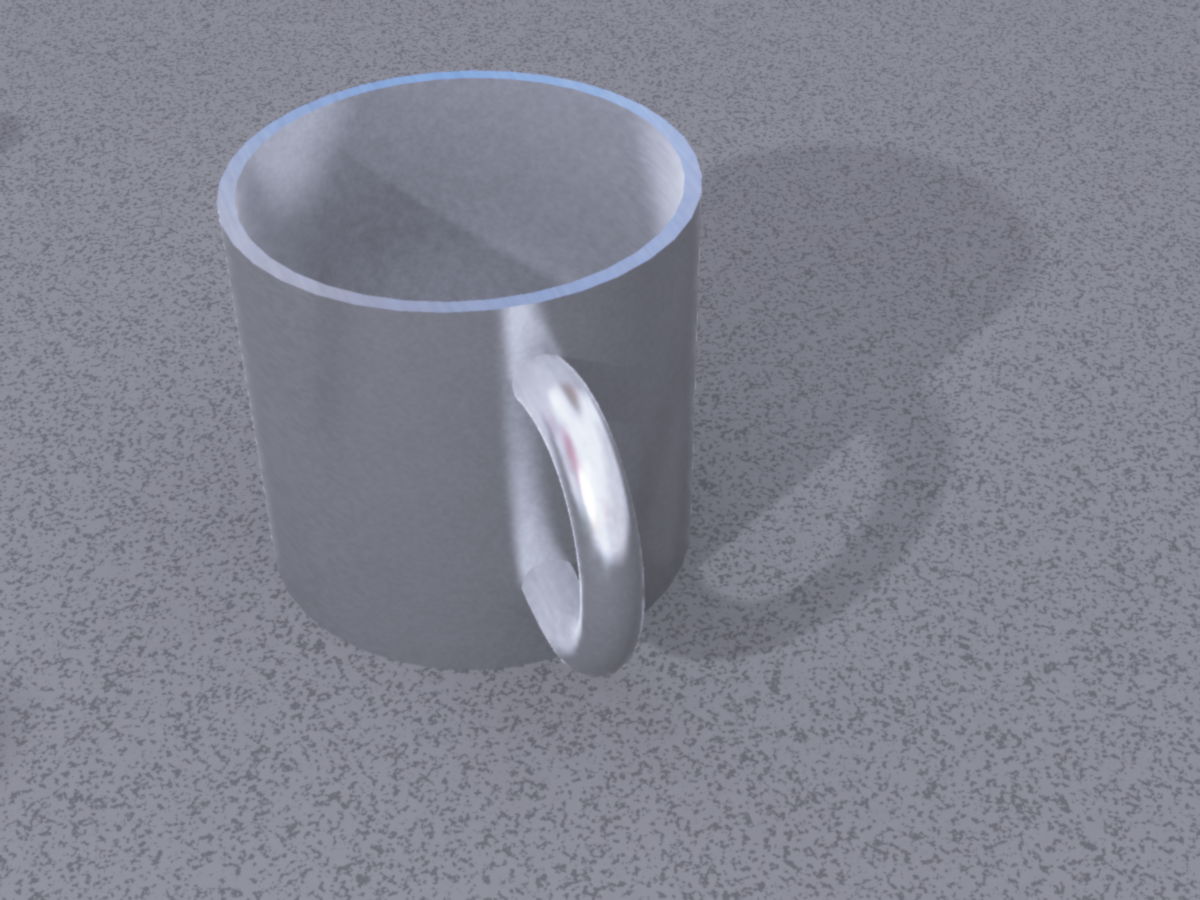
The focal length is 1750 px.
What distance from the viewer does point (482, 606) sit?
1.017 ft

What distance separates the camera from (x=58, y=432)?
37.7 centimetres

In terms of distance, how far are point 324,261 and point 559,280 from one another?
4.8 cm

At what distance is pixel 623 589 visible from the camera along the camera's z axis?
0.265 m

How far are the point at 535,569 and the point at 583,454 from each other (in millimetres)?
49

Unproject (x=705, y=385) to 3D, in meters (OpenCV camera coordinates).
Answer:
(0.023, -0.014, 0.388)

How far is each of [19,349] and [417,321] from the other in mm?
166

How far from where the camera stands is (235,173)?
30.6 cm

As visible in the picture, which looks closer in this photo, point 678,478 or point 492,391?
point 492,391

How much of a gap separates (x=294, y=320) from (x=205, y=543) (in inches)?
3.22

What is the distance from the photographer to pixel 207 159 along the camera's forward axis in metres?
0.471

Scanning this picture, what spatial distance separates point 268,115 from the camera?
0.491 m

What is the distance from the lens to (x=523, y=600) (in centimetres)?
31.1

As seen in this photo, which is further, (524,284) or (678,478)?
(524,284)

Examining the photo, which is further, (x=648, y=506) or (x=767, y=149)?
(x=767, y=149)

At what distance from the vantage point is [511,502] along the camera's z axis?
29.6 centimetres

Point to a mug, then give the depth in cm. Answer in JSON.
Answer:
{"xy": [452, 392], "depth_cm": 28.1}

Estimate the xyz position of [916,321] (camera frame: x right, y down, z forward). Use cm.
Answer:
(7.4, -3.0, 40.7)
